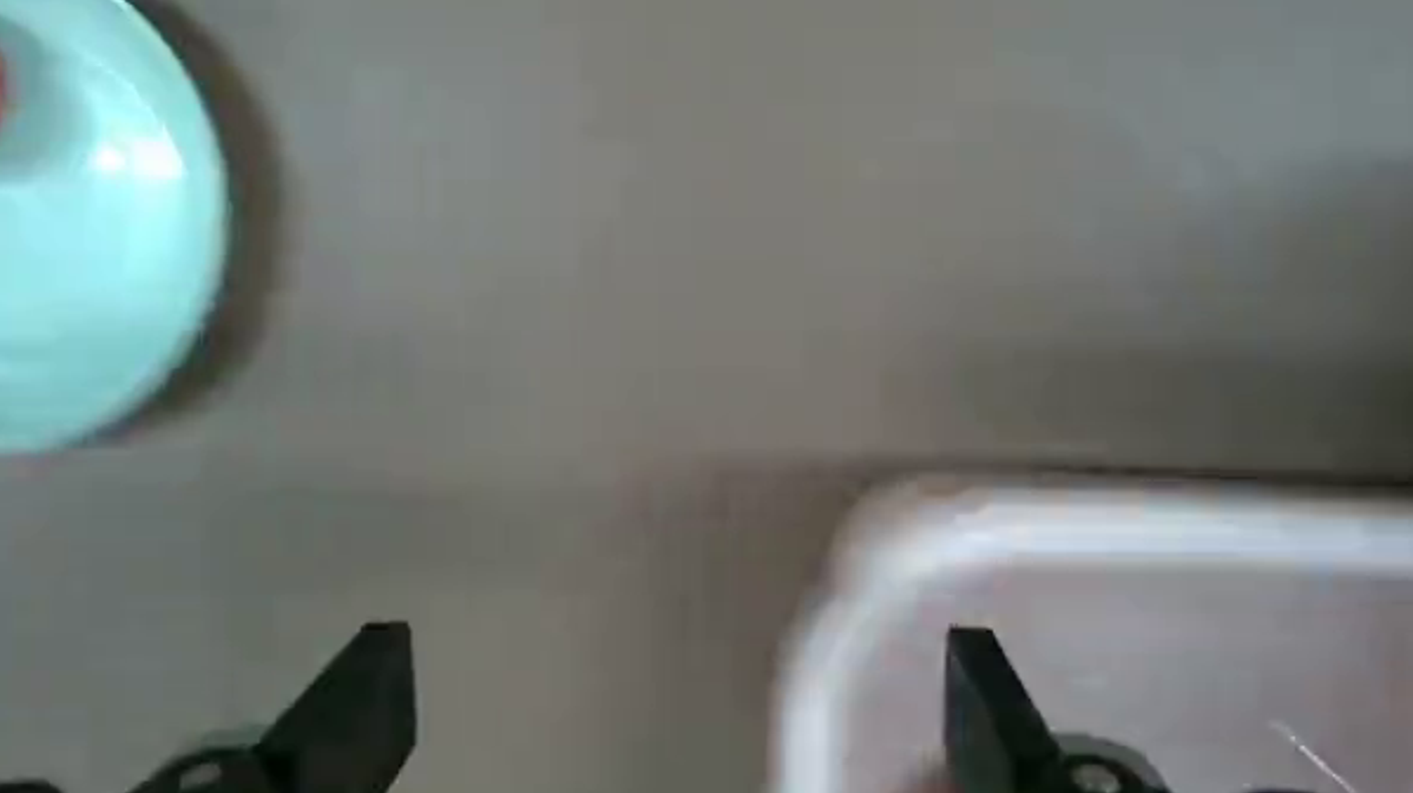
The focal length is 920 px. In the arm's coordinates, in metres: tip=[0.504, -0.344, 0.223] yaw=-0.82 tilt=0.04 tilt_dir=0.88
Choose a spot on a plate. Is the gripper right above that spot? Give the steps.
Plate: at (97, 171)
Where the gripper would land: (724, 419)
Error right in the image: about -0.253 m
Error up in the image: about 0.102 m
Image right, in the arm's axes = (cos(yaw), sin(yaw)) = (cos(-0.82), sin(-0.82)) = (0.682, -0.731)
Image up, in the arm's axes = (-sin(yaw), cos(yaw)) = (0.731, 0.682)
Move = error right * image right + error up * image up = -0.253 * (0.682, -0.731) + 0.102 * (0.731, 0.682) = (-0.098, 0.255) m
Goal = tip + move = (0.504, -0.344) + (-0.098, 0.255) = (0.406, -0.089) m
Length of the move = sqrt((-0.098)^2 + 0.255^2) = 0.273 m
Lined up (within 0.02 m)? 0.273 >= 0.02, so no
